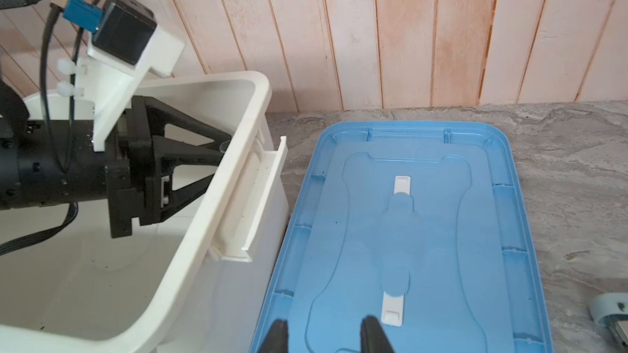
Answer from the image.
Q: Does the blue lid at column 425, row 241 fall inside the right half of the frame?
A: yes
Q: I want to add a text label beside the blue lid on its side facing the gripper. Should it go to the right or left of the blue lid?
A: left
